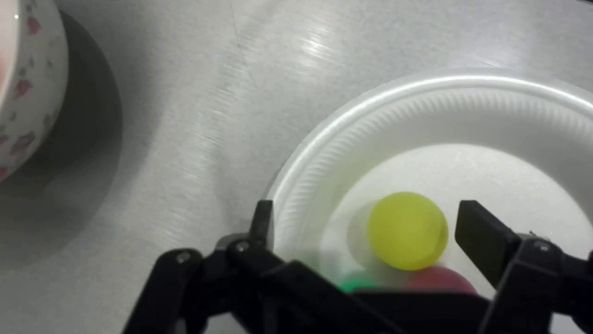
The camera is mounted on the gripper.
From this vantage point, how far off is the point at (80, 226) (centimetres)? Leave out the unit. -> 22.0
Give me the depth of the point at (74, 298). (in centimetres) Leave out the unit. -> 21.7
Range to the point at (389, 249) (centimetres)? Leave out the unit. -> 16.3
